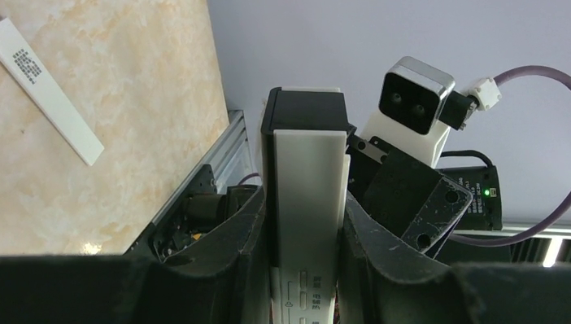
- If you measured from the camera, would point x=507, y=146 or point x=160, y=97 be closer?
= point x=160, y=97
- Find out if point x=247, y=303 is farther than 0.06 m from the camera
True or false?
= True
- Compute the depth of point x=285, y=155 in camera coordinates. Use meters. Leave out the unit.
= 0.089
- In this photo, does point x=228, y=95 lie less than 1 m from the point the shot was taken from? True or false?
= True
